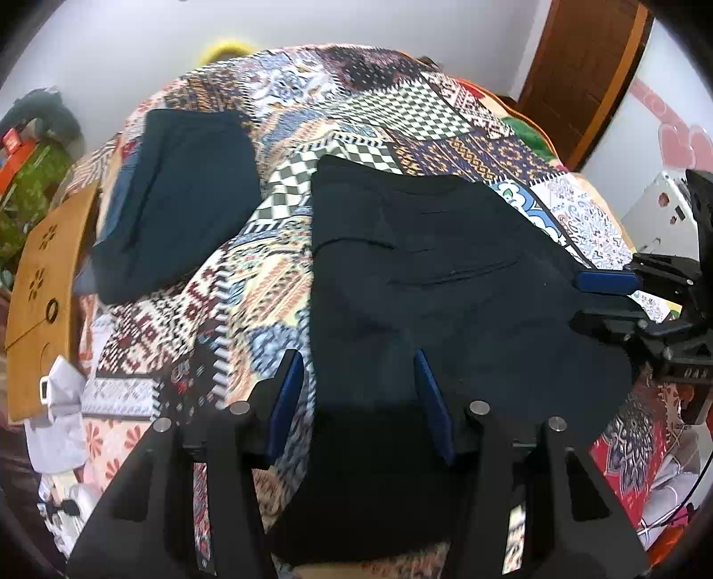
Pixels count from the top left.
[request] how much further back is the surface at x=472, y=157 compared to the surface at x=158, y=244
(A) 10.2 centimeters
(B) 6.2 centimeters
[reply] A
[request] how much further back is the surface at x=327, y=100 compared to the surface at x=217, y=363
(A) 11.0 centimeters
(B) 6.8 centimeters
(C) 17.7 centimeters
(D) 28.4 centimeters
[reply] D
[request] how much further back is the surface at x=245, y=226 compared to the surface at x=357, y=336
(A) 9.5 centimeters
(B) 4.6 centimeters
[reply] A
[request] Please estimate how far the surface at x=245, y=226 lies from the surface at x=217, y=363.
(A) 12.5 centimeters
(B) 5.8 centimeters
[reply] A
